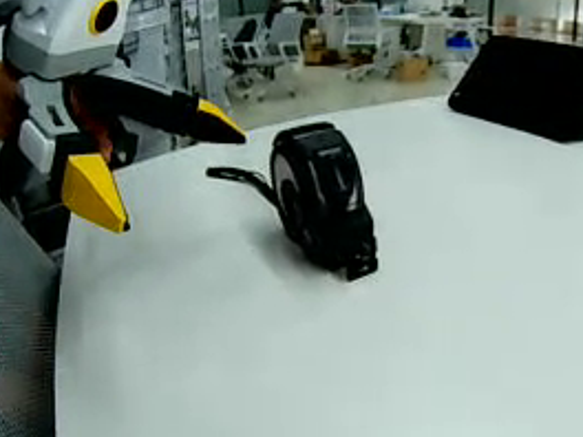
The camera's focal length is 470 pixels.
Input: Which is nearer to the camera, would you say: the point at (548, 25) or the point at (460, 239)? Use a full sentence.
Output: Looking at the point at (548, 25) and the point at (460, 239), the camera sits closer to the point at (460, 239).
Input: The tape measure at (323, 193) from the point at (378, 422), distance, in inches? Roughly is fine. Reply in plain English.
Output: Straight-line distance, the tape measure at (323, 193) to the point at (378, 422): 6 inches.
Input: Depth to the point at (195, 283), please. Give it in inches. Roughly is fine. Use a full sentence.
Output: From the viewpoint of this photo, the point at (195, 283) is 13 inches away.
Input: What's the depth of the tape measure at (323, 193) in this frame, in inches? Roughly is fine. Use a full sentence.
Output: The camera is separated from the tape measure at (323, 193) by 12 inches.
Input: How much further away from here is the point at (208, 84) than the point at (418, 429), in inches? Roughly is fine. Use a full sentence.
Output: Subtracting the depth of the point at (418, 429) from that of the point at (208, 84) gives 36 inches.
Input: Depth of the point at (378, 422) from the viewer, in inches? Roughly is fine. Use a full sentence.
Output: In camera coordinates, the point at (378, 422) has a depth of 8 inches.
